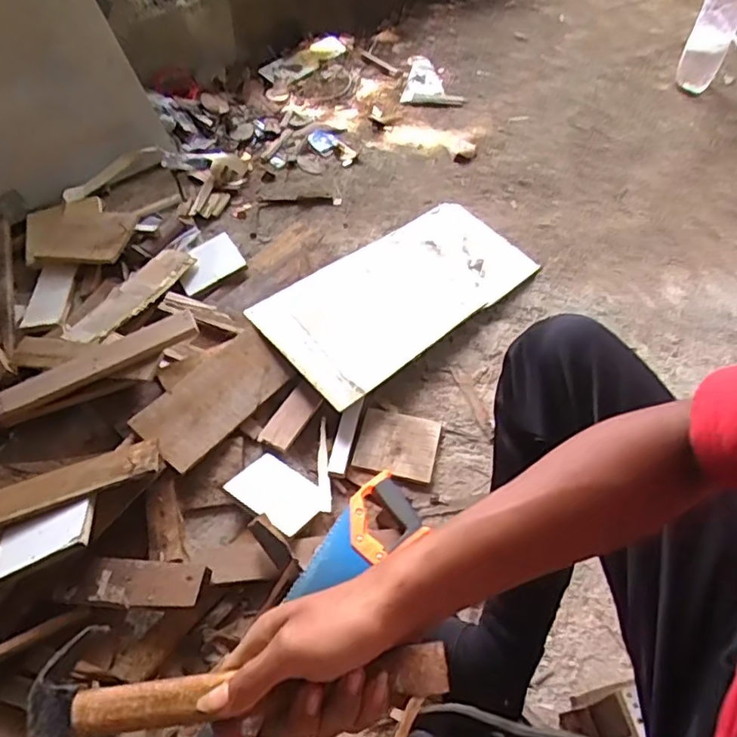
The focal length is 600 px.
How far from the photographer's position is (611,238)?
4.139 feet

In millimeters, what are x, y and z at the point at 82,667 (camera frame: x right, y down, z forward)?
(-377, 395, 789)

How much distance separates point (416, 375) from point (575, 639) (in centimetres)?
48.4

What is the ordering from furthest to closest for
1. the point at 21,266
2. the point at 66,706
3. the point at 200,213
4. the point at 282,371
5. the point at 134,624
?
the point at 200,213 → the point at 21,266 → the point at 282,371 → the point at 134,624 → the point at 66,706

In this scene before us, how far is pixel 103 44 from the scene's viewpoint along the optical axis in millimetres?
1376

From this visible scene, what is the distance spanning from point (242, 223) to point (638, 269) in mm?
852

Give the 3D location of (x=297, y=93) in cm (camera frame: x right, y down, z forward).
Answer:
(-19.5, -76.1, 165.5)

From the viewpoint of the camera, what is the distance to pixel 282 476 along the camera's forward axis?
94.2 cm

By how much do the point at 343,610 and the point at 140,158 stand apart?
1369 mm

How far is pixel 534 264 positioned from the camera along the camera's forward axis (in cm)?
123.3

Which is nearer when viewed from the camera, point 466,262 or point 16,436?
point 16,436

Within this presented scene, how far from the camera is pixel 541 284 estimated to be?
1.216m

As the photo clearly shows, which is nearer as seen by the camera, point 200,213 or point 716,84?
point 200,213

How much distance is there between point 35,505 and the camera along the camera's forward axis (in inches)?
33.90

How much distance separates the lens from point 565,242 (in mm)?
1264

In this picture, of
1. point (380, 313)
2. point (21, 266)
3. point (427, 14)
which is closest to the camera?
point (380, 313)

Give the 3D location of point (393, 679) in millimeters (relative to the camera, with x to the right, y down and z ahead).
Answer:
(15, 181, 348)

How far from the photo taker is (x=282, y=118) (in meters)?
1.571

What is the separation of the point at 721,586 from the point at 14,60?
67.35 inches

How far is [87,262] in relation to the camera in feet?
4.006

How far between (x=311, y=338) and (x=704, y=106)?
1.233 meters

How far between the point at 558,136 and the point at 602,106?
17.6cm

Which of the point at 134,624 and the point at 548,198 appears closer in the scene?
the point at 134,624
